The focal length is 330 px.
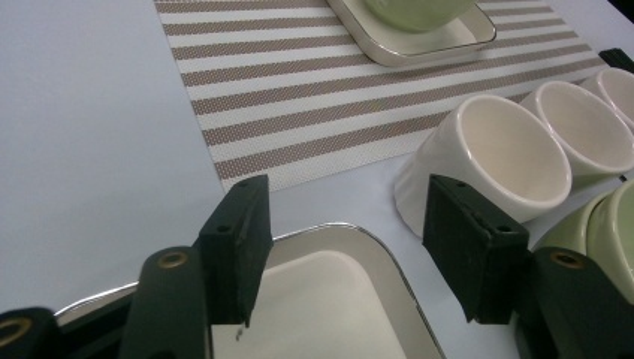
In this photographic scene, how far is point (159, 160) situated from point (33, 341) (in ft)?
0.427

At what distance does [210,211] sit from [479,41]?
294mm

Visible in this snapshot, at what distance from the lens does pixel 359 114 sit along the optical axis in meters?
0.226

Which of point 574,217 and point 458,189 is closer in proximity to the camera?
point 458,189

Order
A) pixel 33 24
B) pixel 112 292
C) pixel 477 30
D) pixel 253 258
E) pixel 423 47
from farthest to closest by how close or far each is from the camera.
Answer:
pixel 477 30, pixel 423 47, pixel 33 24, pixel 112 292, pixel 253 258

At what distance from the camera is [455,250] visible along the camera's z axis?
0.277 feet

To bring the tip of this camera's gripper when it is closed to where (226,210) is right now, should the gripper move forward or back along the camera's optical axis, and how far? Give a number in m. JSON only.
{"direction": "back", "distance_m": 0.031}

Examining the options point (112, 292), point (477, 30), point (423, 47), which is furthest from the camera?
point (477, 30)

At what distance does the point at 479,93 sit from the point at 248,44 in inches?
7.67

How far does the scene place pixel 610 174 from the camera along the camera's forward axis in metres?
0.163

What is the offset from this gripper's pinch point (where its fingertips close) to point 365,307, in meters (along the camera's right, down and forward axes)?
(0.014, 0.055, 0.046)

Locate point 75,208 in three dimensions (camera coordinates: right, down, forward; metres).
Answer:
(-0.112, 0.013, 0.149)

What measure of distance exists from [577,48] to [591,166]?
1.002ft

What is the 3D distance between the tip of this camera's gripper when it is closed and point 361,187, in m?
0.086

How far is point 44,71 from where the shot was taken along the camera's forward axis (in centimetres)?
17.7

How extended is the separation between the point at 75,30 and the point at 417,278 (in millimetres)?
250

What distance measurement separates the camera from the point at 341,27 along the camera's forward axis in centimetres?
26.8

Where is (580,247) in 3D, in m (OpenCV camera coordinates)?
(0.112, 0.029, 0.137)

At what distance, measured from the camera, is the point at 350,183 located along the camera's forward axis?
197mm

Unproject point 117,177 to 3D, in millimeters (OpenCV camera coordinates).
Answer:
(-100, -1, 161)

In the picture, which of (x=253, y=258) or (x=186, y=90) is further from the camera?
(x=186, y=90)

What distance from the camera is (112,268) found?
14.1 cm

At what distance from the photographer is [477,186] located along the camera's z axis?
0.139 m

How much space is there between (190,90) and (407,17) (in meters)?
0.180

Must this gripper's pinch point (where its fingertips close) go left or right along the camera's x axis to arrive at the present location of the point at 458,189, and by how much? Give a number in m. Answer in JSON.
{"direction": "right", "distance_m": 0.030}

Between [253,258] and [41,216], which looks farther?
[41,216]

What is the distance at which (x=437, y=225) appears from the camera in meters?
0.094
